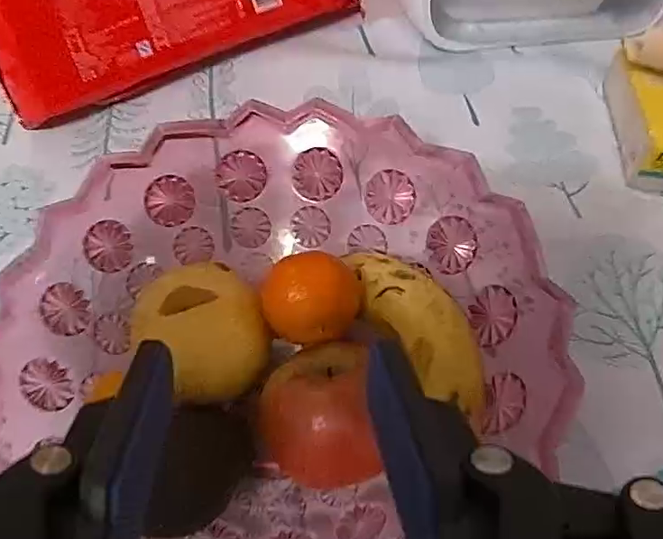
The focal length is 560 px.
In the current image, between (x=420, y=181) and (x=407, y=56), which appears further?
(x=407, y=56)

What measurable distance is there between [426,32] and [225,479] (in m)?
0.343

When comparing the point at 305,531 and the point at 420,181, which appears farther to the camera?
the point at 420,181

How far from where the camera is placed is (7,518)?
61 mm

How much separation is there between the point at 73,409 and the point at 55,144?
238 millimetres

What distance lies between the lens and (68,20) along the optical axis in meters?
0.331

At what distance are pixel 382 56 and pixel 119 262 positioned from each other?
260 millimetres

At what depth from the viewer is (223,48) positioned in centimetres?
39.5

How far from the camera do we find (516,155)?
357 mm

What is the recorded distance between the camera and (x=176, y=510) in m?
0.201

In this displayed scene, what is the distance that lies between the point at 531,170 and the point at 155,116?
0.917 ft

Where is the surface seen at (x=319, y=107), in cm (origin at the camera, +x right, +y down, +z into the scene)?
(-0.6, -8.8, 29.2)

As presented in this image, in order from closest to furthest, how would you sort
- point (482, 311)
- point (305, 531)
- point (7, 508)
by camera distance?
point (7, 508)
point (305, 531)
point (482, 311)

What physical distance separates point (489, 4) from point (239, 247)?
0.859 ft

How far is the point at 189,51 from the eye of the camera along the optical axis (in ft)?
1.258

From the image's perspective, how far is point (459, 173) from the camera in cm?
27.1

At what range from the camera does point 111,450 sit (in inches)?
3.17

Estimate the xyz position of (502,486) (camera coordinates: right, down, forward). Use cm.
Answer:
(2.5, 3.2, 7.3)

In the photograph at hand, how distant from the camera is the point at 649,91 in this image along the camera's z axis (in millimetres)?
313

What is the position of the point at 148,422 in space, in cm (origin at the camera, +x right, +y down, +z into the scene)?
(-3.3, 2.9, 9.5)

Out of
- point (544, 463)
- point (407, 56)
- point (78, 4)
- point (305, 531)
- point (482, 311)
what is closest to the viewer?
point (544, 463)

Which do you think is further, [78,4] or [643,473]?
[78,4]

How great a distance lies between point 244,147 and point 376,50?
18.0 centimetres
